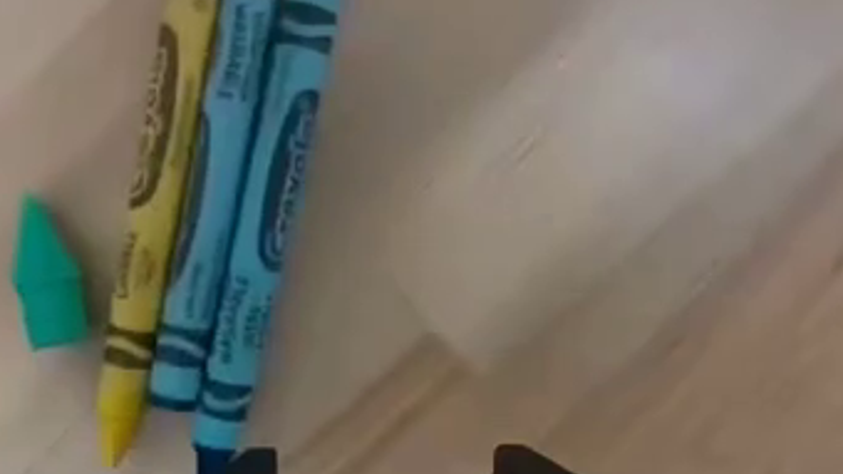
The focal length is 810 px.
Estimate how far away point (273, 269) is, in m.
0.131
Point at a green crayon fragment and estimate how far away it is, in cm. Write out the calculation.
Location: (45, 276)
Edge pixels: (27, 197), (64, 346)
Size in the image = √((64 − 27)² + (346 − 197)²) = 154 px
Actual size ≈ 2.5 cm
Distance = focal length × actual size ÷ size in the image = 810 × 2.5 ÷ 154 = 13.1 cm
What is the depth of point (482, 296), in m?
0.137
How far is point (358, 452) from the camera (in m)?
0.142
